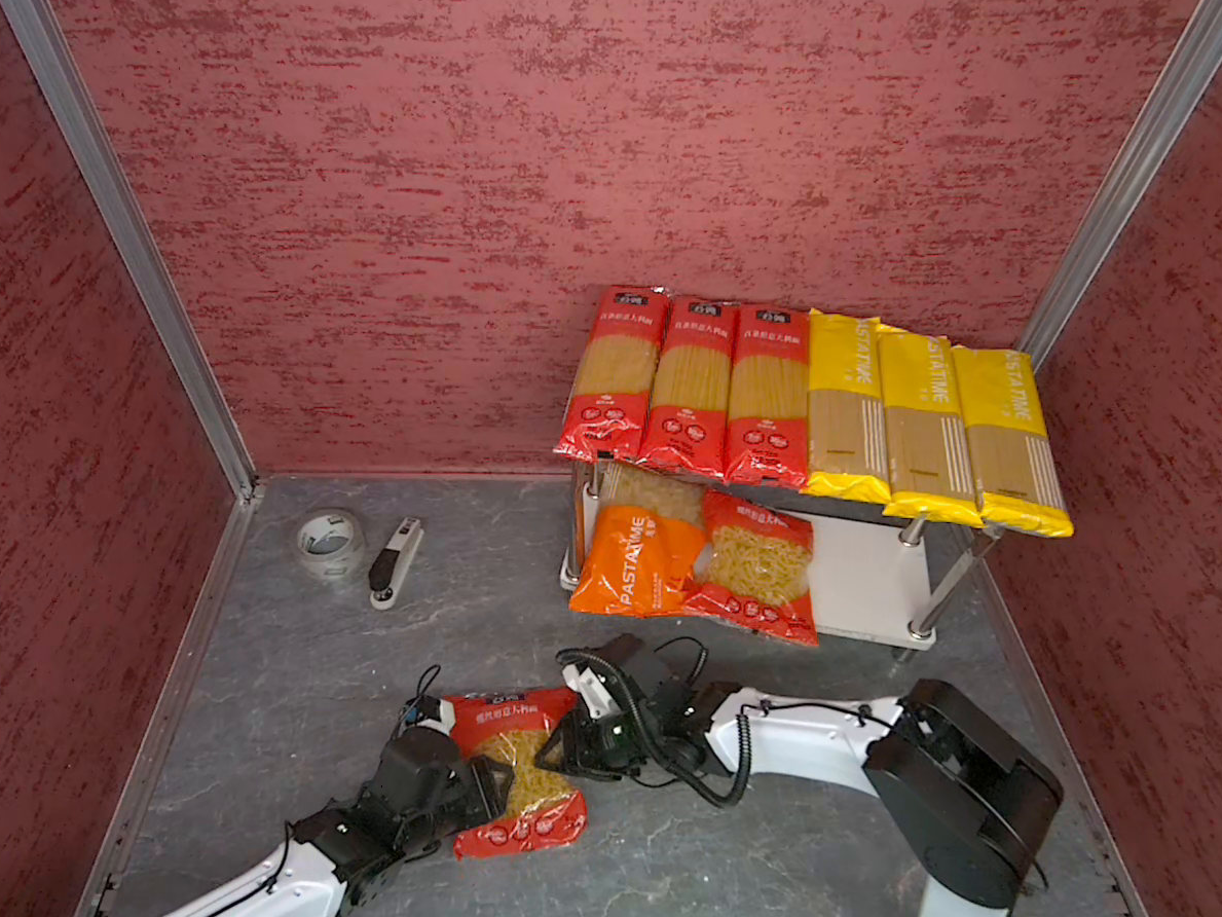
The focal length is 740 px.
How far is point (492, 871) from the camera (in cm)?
84.1
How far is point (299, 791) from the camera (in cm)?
90.3
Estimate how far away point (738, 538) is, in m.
1.006
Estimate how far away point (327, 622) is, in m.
1.059
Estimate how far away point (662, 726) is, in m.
0.718
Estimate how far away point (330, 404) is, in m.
1.152
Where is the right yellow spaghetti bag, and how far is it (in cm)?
(1014, 469), 73.6 cm
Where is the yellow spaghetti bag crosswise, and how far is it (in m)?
(849, 420), 0.780 m
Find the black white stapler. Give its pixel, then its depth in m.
(390, 565), 1.056 m
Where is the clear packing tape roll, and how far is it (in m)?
(330, 541), 1.142 m
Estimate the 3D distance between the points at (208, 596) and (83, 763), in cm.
32.7
